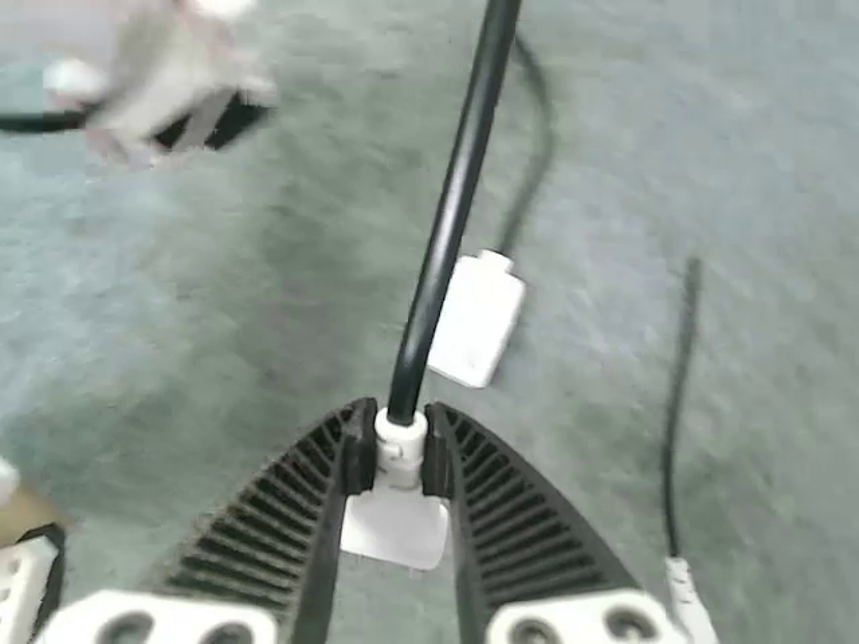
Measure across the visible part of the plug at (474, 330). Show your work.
Actual span ≈ 6.0 cm
Edge pixels: (459, 381), (498, 254)
Span in pixels = √((498 − 459)² + (381 − 254)²) = 133 px
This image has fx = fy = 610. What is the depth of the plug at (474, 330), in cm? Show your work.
Distance = focal length × actual span ÷ span in pixels = 610 × 6.0 ÷ 133 = 27.5 cm
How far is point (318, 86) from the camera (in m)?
0.309
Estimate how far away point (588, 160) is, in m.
0.303
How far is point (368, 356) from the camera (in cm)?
27.2
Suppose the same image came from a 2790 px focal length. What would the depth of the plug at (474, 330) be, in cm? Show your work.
Distance = focal length × actual span ÷ span in pixels = 2790 × 6.0 ÷ 133 = 125.9 cm
